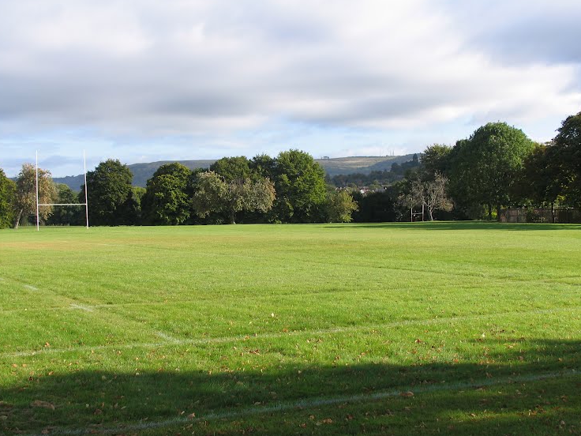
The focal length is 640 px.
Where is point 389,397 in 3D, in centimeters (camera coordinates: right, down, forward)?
(110, 200, 707)

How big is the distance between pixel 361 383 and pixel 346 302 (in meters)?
6.30

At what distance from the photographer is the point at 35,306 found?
14045mm

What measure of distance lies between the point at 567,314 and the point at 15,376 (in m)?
9.68

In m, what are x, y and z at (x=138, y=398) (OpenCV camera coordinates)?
(-1.71, 2.03, 7.13)

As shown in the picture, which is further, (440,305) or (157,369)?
(440,305)

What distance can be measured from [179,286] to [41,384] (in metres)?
9.55

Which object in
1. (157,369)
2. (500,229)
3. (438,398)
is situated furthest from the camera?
(500,229)

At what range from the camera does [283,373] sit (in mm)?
8120

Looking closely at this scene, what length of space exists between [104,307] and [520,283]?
10729 mm

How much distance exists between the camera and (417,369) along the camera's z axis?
829 cm

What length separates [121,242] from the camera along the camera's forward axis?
143ft

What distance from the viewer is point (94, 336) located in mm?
10622

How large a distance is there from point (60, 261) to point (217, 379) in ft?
69.2

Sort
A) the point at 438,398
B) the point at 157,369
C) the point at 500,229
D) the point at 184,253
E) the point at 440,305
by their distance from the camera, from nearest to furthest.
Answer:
the point at 438,398 → the point at 157,369 → the point at 440,305 → the point at 184,253 → the point at 500,229

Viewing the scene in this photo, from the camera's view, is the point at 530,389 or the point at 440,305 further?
the point at 440,305

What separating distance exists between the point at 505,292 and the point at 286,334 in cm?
693

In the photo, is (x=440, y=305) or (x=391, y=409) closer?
(x=391, y=409)

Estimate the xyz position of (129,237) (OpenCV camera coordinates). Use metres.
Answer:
(-13.61, 1.64, 53.84)

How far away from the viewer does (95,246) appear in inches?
1521

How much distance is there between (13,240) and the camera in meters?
50.1

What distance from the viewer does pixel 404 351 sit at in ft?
30.4

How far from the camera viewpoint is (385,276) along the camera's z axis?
62.8 ft
